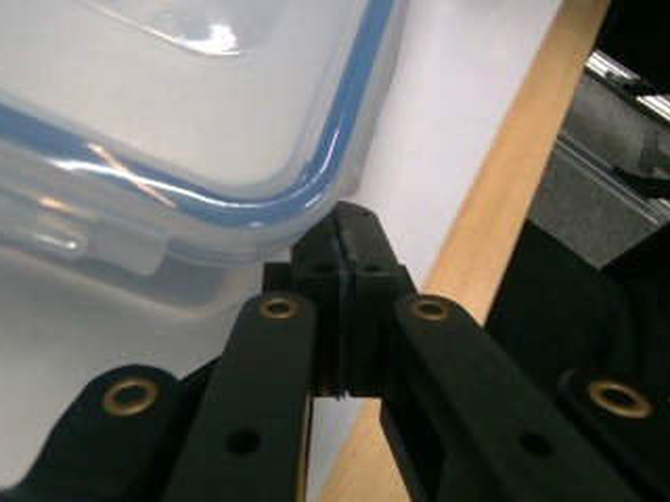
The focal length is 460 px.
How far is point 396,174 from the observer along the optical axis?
0.549 feet

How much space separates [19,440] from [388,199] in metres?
0.127

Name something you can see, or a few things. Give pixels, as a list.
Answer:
- container [168,116]

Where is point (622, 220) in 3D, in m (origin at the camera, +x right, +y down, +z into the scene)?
(0.680, -0.072, 1.134)

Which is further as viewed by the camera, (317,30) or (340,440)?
(317,30)

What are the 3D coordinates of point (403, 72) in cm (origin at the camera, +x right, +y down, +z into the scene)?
(2.7, -7.3, 18.7)

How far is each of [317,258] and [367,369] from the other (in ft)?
0.078

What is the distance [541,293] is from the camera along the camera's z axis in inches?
11.80

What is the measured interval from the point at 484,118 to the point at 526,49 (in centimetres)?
5.8

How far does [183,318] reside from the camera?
4.80 inches

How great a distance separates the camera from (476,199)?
0.200 m

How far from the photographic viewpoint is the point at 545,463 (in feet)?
0.165

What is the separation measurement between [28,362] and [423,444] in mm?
95

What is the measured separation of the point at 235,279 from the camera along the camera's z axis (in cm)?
12.5

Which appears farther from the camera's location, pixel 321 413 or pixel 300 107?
pixel 300 107

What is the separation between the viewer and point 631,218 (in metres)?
1.148

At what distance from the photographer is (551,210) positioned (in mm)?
1064
